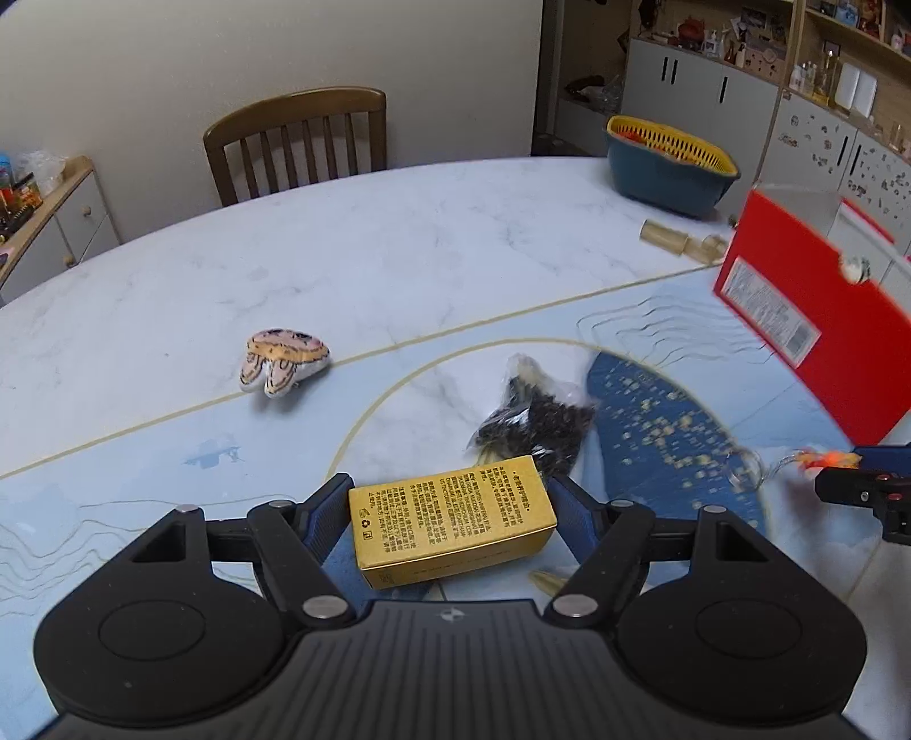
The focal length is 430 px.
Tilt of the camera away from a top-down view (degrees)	43
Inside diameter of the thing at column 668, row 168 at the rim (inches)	6.8
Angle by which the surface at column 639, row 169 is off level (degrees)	69
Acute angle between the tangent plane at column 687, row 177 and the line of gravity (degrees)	22
